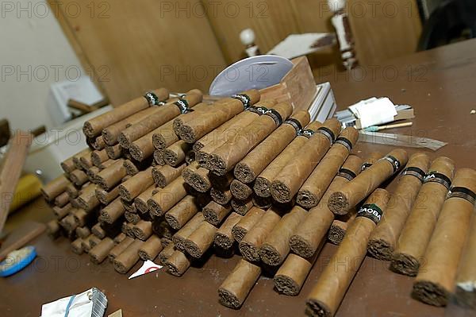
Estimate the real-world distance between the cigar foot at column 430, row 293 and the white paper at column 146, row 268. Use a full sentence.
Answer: The vector from the cigar foot at column 430, row 293 to the white paper at column 146, row 268 has a length of 21.4 cm.
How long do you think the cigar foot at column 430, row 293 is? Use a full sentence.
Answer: The longest side of the cigar foot at column 430, row 293 is approximately 1.9 cm.
